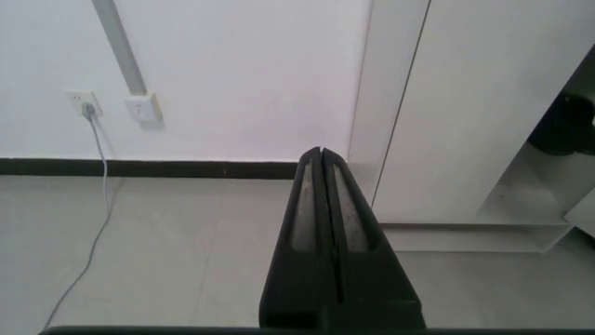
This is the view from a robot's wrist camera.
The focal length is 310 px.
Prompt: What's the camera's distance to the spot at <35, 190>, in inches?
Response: 31 inches.

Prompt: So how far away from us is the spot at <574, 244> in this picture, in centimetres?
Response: 73 centimetres.

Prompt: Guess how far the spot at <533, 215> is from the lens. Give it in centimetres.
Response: 62 centimetres.

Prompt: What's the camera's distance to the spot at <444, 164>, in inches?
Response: 20 inches.

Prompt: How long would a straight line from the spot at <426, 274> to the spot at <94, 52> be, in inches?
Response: 33 inches.

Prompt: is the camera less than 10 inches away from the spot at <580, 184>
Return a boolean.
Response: False

